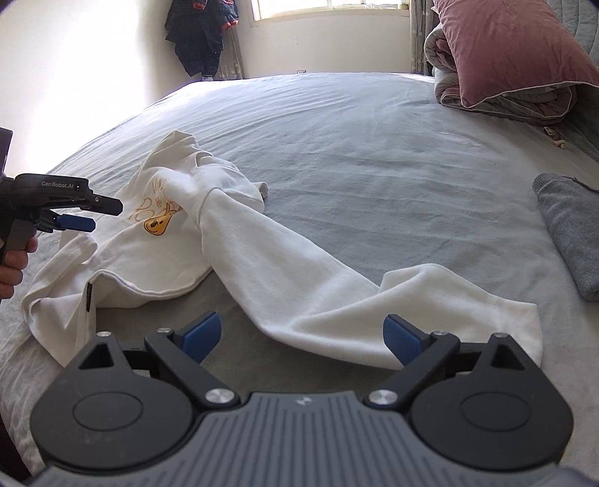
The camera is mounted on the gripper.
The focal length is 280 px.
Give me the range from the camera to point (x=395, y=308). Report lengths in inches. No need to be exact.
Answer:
About 7 inches
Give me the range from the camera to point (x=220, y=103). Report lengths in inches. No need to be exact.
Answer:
About 36 inches
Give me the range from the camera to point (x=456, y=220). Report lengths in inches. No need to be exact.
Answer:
About 11 inches
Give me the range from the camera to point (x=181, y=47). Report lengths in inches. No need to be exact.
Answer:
About 68 inches
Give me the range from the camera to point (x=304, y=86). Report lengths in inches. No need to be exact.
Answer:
About 37 inches
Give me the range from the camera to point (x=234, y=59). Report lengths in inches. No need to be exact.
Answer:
About 84 inches
